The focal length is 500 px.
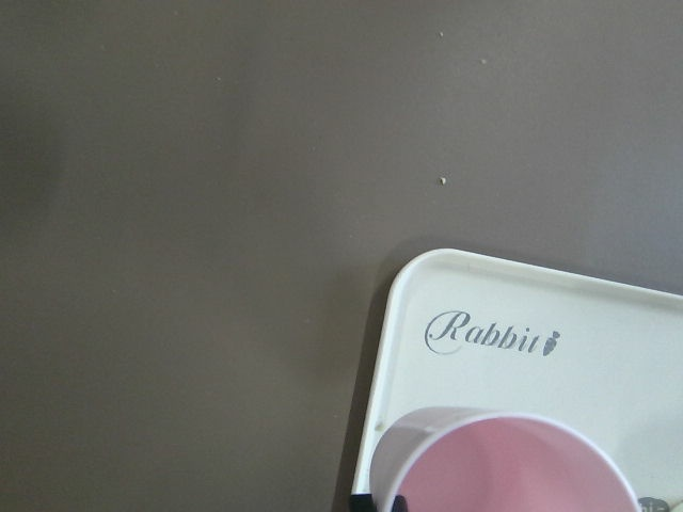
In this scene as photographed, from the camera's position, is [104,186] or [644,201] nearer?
[104,186]

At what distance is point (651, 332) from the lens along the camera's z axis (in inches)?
9.42

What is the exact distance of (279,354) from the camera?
217 mm

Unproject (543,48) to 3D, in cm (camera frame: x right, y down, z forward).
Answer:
(9.9, -10.3, 24.3)

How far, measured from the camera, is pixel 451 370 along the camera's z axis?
0.23 m

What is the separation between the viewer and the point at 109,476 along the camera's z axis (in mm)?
208

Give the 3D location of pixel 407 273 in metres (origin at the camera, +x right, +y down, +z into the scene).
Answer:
(0.030, 0.007, 0.225)

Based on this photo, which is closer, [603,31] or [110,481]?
[110,481]

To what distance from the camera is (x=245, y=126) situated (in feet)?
0.72

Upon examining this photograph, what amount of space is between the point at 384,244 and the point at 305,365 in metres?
0.06

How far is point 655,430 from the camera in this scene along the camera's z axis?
236mm

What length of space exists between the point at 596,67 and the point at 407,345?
0.546 feet

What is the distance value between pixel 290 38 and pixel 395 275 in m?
0.12

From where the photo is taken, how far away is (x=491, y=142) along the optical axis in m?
0.24

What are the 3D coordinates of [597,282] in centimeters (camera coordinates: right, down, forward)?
(12.2, 1.1, 23.7)

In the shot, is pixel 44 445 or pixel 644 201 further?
pixel 644 201

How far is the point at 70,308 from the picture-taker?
0.21 m

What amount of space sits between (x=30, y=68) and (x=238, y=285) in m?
0.13

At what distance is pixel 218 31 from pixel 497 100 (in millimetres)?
133

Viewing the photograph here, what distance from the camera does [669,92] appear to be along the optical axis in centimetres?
25.0

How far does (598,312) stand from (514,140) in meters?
0.09
